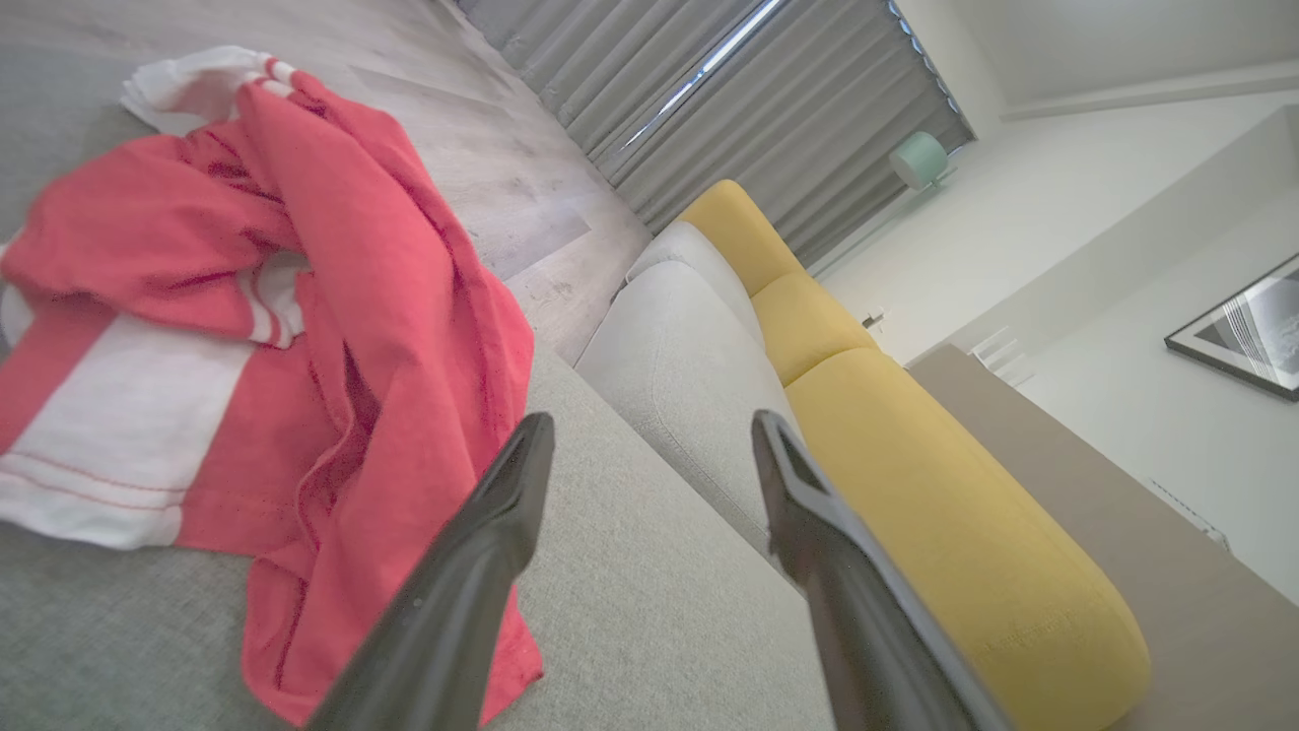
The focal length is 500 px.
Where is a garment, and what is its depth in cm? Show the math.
Position in the image: (305, 306)
Opposite edges: (110, 546), (404, 132)
Size in the image = sqrt((404 - 110)^2 + (546 - 132)^2) = 508 px
Physical size: about 16.2 cm
Depth = focal length * physical size / size in the image = 500 * 16.2 / 508 = 15.9 cm
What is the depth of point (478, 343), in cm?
20.5
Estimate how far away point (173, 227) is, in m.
0.144
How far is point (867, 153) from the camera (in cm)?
328.1
